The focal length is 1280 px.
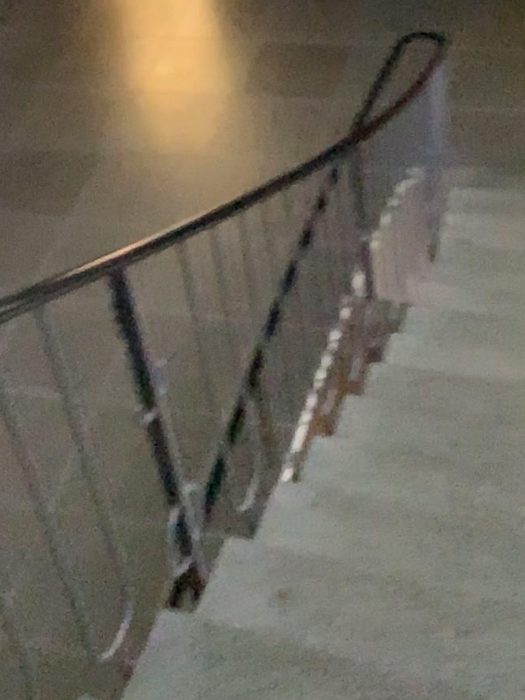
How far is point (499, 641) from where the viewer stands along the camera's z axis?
2.57 metres

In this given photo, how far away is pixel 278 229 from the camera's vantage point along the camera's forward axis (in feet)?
9.60

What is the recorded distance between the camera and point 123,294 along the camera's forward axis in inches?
84.7

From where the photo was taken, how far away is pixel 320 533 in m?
2.94

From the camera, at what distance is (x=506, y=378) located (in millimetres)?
3978

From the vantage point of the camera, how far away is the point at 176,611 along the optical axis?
257cm

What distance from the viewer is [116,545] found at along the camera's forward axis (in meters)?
2.32

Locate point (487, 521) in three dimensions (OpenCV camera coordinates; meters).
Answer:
(0.52, 0.39, 3.07)

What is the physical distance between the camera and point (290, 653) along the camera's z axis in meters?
2.48

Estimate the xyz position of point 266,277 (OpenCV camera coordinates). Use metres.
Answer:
(0.01, -0.16, 2.88)

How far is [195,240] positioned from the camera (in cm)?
243
